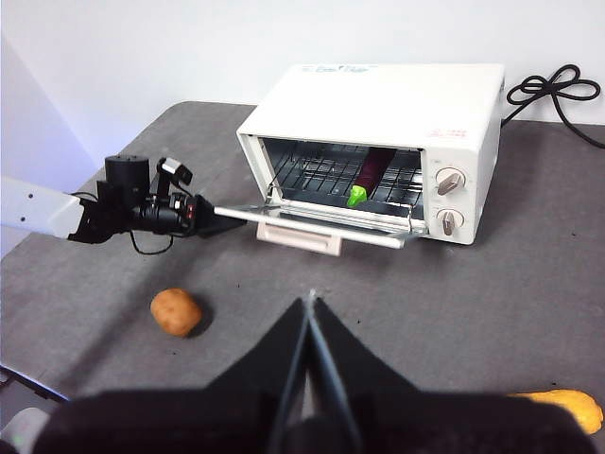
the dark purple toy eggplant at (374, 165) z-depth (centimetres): 66
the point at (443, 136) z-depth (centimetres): 54
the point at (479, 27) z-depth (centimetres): 76
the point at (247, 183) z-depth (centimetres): 89
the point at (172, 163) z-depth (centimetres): 67
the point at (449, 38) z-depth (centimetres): 80
